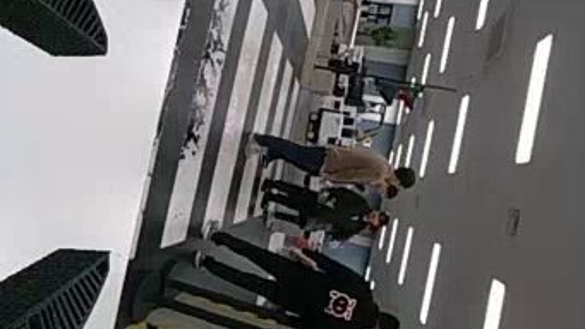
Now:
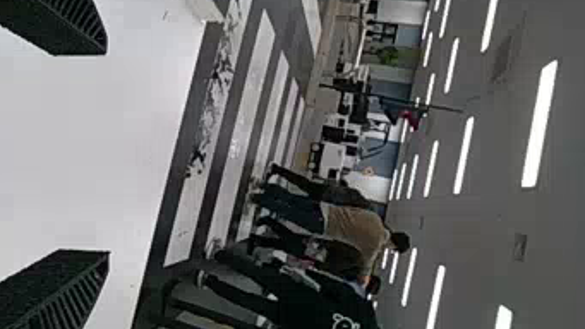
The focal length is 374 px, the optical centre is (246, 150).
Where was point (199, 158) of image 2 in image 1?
[193, 139]
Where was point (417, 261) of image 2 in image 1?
[413, 240]
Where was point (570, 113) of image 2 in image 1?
[564, 88]
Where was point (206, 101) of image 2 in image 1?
[198, 82]
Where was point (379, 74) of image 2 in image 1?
[375, 55]
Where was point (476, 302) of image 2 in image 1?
[470, 278]
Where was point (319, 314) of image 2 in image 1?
[316, 292]
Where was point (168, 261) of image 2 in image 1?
[165, 242]
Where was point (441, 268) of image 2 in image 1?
[437, 246]
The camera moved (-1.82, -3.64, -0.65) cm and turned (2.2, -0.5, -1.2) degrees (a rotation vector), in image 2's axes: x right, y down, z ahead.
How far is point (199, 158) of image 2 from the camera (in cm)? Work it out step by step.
In image 1: (193, 139)
Lens distortion: small
Without the rotation = (193, 139) rotated by (-2.2, 0.5, 1.2) degrees = (196, 152)
Parallax in y = 152 - 158 = -6 px, too small to triangulate
Depth ≈ 270.9 cm
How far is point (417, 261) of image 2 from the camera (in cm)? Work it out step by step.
In image 1: (413, 240)
Lens distortion: small
Without the rotation = (413, 240) rotated by (-2.2, 0.5, 1.2) degrees = (417, 259)
Parallax in y = 259 - 261 = -2 px, too small to triangulate
Depth ≈ 746.7 cm
